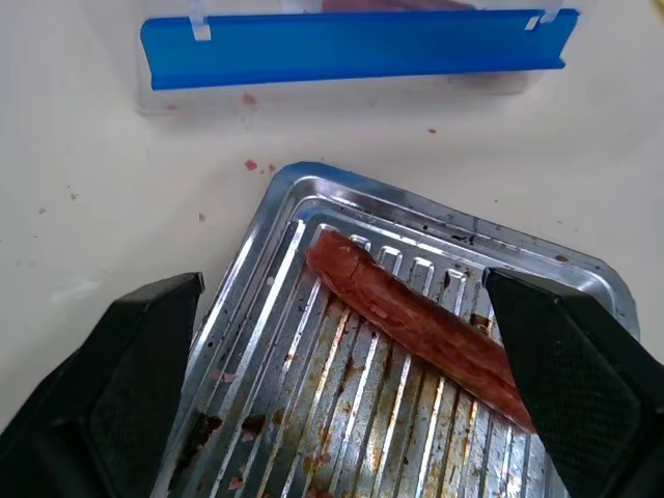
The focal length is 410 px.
Please estimate how far the sausage seen at (415, 316) lies from the point at (341, 447).
4.8 cm
Estimate the distance that separates the point at (173, 320) and the point at (407, 342).
8.2 cm
What's the camera depth reading for the sausage seen at (415, 316)?
13.7 cm
